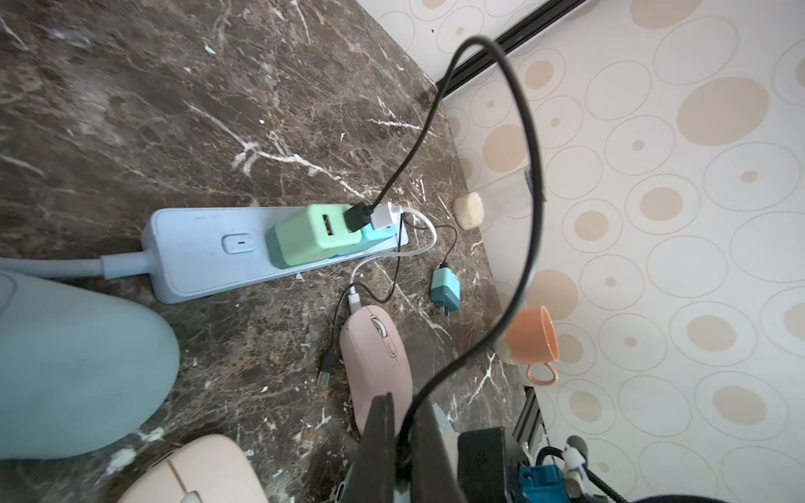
Query: If the right half of the photo were blacked out, could you still see the power strip located at (195, 248)?
Result: yes
Query: After giving the photo a quarter turn to the right, is the gripper below or above the power strip located at (195, 248)?
Result: below
Query: After a horizontal flip of this photo, the gripper would be on which side of the green charger located at (314, 234): left or right?
Result: left
